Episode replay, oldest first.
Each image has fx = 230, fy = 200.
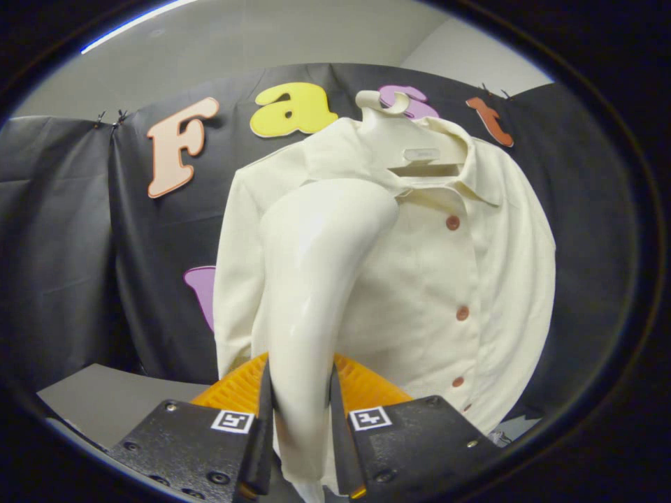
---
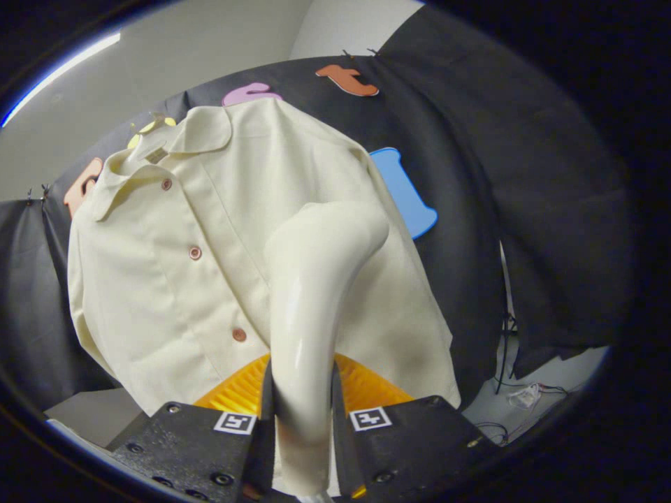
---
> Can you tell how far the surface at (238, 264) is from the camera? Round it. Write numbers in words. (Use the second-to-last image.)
Twenty centimetres.
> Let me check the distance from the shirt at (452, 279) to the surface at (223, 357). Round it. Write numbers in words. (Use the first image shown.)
Twenty-two centimetres.
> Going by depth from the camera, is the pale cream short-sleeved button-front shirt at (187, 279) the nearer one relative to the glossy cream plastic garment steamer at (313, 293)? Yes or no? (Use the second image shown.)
No.
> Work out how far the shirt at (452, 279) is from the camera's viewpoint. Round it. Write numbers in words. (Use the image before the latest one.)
Eighteen centimetres.
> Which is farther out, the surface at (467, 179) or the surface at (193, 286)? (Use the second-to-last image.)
The surface at (193, 286).
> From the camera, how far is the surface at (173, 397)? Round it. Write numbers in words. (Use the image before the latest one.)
Twenty-five centimetres.
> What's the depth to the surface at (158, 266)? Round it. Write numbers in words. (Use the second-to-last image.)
Fifty centimetres.
